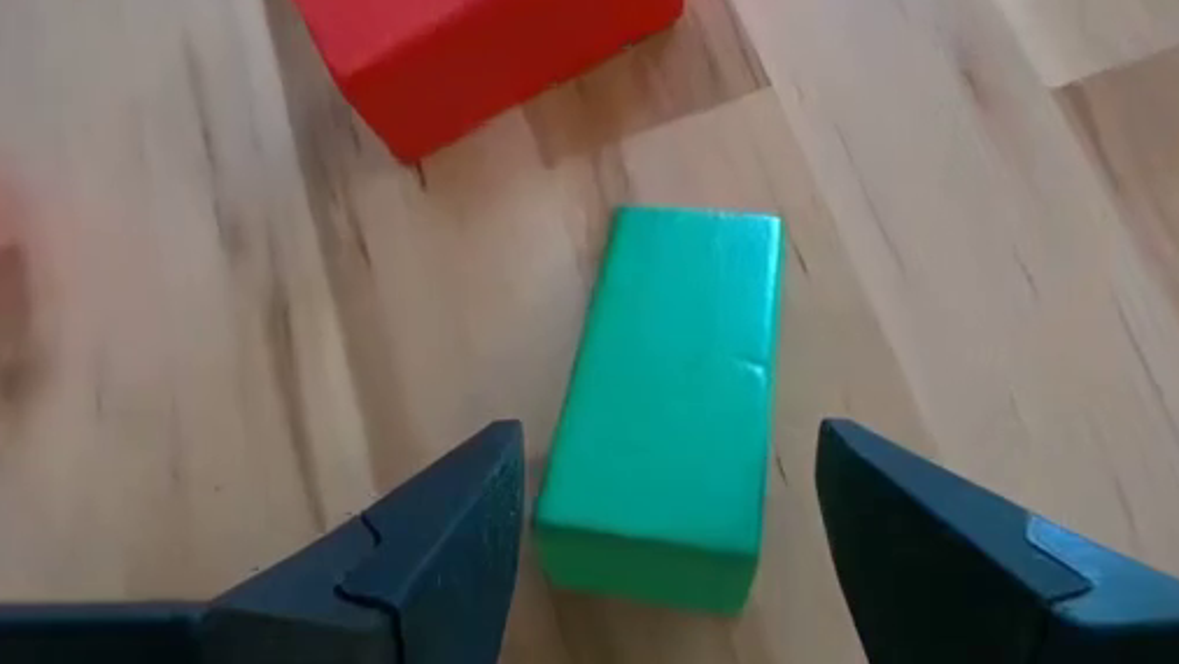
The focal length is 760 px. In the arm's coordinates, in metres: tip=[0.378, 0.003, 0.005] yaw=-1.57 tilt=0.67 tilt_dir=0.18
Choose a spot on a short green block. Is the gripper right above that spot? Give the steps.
Short green block: pixel (665, 401)
Going straight down, the gripper lands at: (681, 450)
Error right in the image ≈ -0.002 m
Error up in the image ≈ 0.007 m
Image right, in the arm's axes = (cos(yaw), sin(yaw)) = (cos(-1.57), sin(-1.57)) = (0.001, -1.000)
Image up, in the arm's axes = (-sin(yaw), cos(yaw)) = (1.000, 0.001)
Move = error right × image right + error up × image up = -0.002 × (0.001, -1.000) + 0.007 × (1.000, 0.001) = (0.007, 0.002) m
Goal = tip + move = (0.378, 0.003) + (0.007, 0.002) = (0.385, 0.005) m
Distance to move = √(0.007² + 0.002²) = 0.007 m
Lined up (within 0.02 m)? 0.007 < 0.02, so yes
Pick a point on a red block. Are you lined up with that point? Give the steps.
Red block: pixel (490, 5)
Going straight down, the gripper lands at: (681, 450)
Error right in the image ≈ -0.028 m
Error up in the image ≈ 0.067 m
Image right, in the arm's axes = (cos(yaw), sin(yaw)) = (cos(-1.57), sin(-1.57)) = (0.001, -1.000)
Image up, in the arm's axes = (-sin(yaw), cos(yaw)) = (1.000, 0.001)
Move = error right × image right + error up × image up = -0.028 × (0.001, -1.000) + 0.067 × (1.000, 0.001) = (0.067, 0.028) m
Goal = tip + move = (0.378, 0.003) + (0.067, 0.028) = (0.445, 0.031) m
Distance to move = √(0.067² + 0.028²) = 0.073 m
Lined up (within 0.02 m)? 0.073 ≥ 0.02, so no
